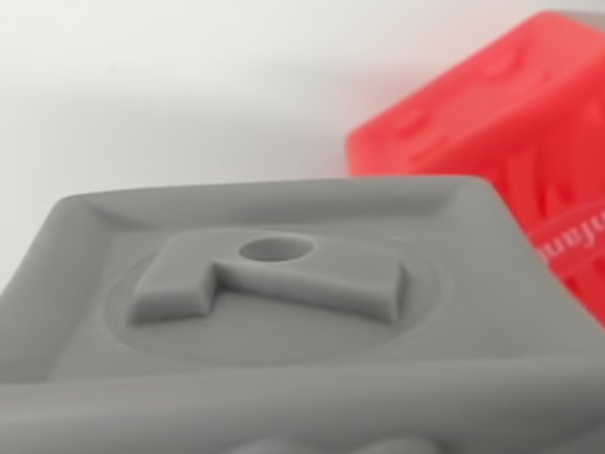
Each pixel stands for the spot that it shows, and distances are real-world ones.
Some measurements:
- distance from pixel (226,431) to pixel (416,156): 105 mm
- closest between pixel (566,187) and pixel (313,421): pixel (313,421)
- pixel (98,68) or pixel (416,156) farther away: pixel (98,68)
- farther item, pixel (416,149) vs pixel (226,431): pixel (416,149)
- line length pixel (534,139) to pixel (313,421): 100 mm
- point-to-point distance pixel (98,68)–pixel (566,187): 109 mm
- depth at pixel (534,139): 159 mm
